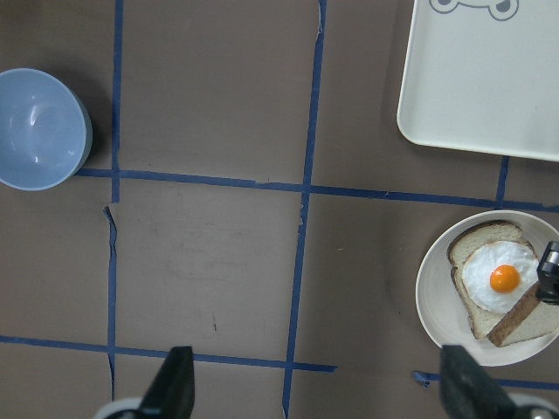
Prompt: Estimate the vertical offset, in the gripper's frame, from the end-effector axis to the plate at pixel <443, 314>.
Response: 11.4 cm down.

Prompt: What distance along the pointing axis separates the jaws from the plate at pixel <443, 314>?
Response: 35.1 cm.

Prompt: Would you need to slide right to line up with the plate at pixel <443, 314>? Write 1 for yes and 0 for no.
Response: 1

